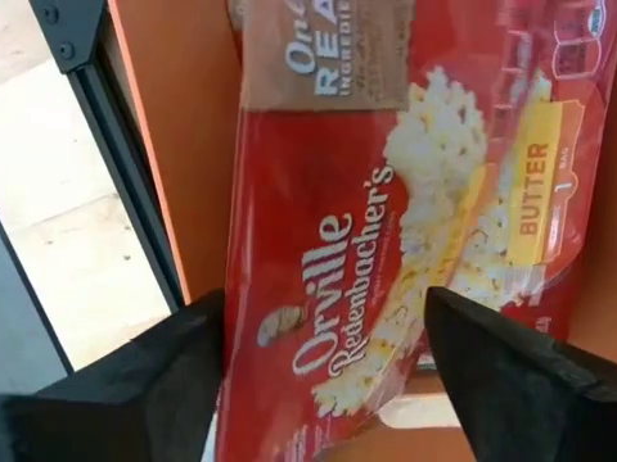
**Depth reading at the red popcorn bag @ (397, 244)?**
12.5 centimetres

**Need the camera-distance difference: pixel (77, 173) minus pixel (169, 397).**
22.5 centimetres

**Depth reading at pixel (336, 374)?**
12.5 centimetres

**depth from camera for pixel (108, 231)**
29.6 centimetres

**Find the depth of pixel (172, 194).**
15.4 centimetres

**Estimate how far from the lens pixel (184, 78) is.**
17.0 centimetres

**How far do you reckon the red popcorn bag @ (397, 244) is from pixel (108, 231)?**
24.2 centimetres

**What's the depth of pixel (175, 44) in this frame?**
16.7 centimetres

